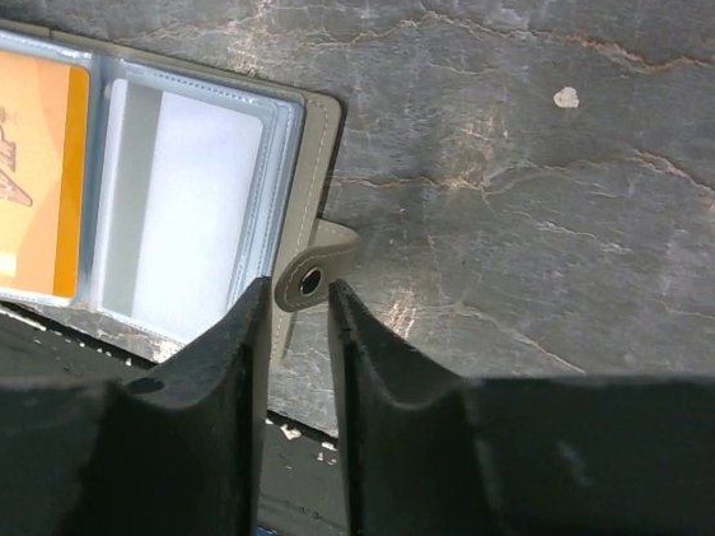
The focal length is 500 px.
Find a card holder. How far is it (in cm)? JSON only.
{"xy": [117, 182], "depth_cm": 17.7}
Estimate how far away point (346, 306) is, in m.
0.120
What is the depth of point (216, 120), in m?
0.170
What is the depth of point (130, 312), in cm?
19.2
